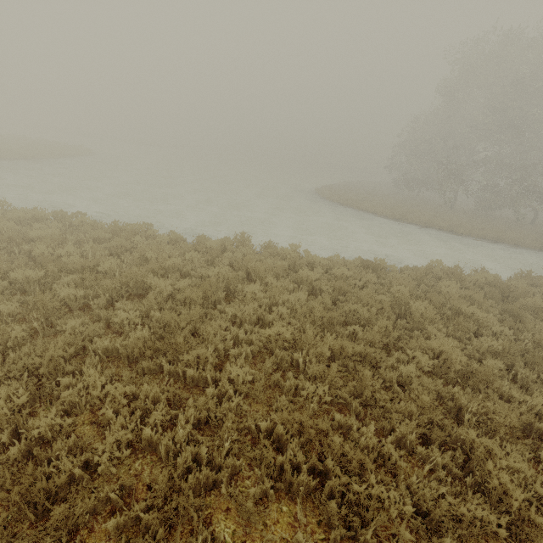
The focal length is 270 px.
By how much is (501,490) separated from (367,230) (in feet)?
53.7

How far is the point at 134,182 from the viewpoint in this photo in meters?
21.9

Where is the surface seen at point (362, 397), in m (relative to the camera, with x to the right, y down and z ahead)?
(1.62, 2.24, 4.83)

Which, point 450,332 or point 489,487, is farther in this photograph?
point 450,332

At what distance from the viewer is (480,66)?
997 inches

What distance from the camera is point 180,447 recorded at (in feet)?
11.8

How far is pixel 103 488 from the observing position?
315 centimetres

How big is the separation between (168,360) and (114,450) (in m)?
1.65

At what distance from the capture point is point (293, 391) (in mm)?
4727

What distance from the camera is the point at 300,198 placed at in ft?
85.9

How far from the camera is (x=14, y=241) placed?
7.89 metres

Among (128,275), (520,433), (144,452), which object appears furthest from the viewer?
(128,275)

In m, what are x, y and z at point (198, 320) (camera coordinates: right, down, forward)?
(-1.55, 1.03, 5.72)

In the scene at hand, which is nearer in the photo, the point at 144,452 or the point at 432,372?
the point at 144,452

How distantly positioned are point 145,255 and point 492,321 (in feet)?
33.8

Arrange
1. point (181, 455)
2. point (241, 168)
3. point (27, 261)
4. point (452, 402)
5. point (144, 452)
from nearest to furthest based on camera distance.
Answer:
point (181, 455)
point (144, 452)
point (452, 402)
point (27, 261)
point (241, 168)

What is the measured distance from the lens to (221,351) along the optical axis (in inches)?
206

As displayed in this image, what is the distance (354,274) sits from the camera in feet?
30.7

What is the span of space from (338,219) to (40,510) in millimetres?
19772

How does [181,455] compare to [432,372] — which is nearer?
[181,455]

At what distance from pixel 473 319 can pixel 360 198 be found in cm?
2289
